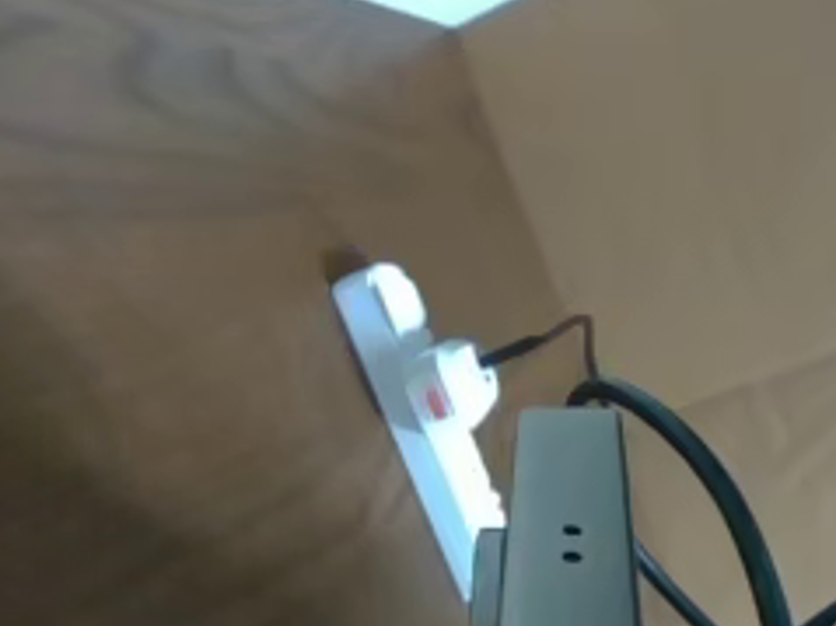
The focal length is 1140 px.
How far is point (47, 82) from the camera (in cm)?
48.9
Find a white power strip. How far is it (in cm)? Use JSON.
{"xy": [431, 386], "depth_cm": 65.5}
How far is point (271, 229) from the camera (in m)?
0.627
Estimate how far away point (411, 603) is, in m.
0.624
